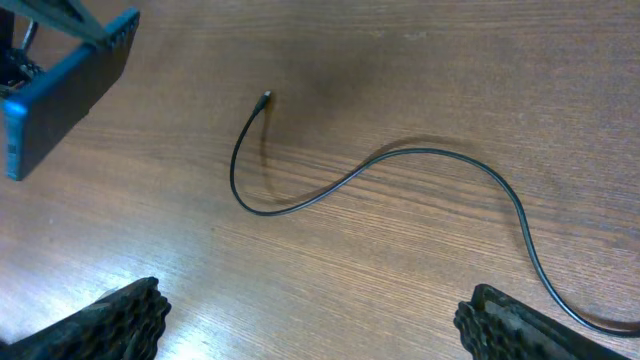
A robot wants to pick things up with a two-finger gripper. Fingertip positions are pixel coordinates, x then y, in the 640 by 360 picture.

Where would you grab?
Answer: [[223, 164], [263, 148]]

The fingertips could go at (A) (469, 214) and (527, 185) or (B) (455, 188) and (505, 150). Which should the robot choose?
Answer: B

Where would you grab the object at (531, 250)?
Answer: [[465, 193], [523, 166]]

